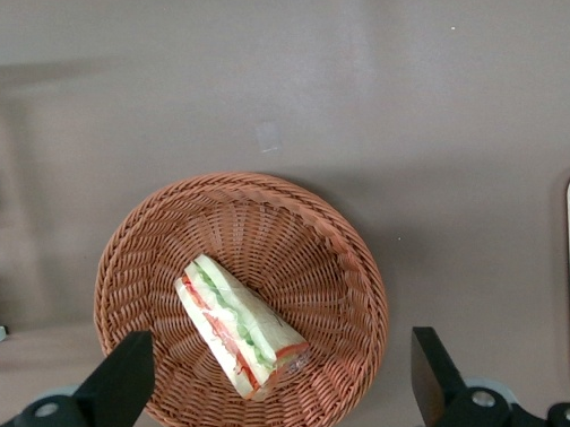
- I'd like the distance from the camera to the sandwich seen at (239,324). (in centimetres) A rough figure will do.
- 40 centimetres.
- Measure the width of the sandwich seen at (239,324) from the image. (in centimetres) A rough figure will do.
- 6 centimetres.
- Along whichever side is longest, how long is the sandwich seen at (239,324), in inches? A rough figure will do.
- 5 inches.
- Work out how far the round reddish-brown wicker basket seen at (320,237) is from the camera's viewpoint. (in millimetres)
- 449 millimetres.
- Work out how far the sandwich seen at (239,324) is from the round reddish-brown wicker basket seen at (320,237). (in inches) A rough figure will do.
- 5 inches.
